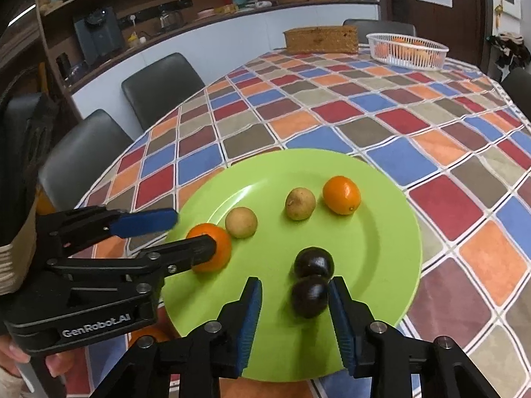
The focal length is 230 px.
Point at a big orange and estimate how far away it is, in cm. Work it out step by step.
Position in the image: (340, 193)
Endpoints: (327, 181), (355, 209)
Span in the image = √((355 - 327)² + (209 - 181)²) = 40 px
Physical span ≈ 3.3 cm
Depth = focal length · physical span / span in the image = 230 · 3.3 / 40 = 19.0 cm
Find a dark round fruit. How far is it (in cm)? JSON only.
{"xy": [309, 293], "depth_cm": 13.5}
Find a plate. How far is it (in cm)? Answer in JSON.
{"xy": [374, 245], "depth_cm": 17.3}
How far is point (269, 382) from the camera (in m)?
0.129
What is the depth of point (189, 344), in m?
0.071
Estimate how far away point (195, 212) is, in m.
0.215
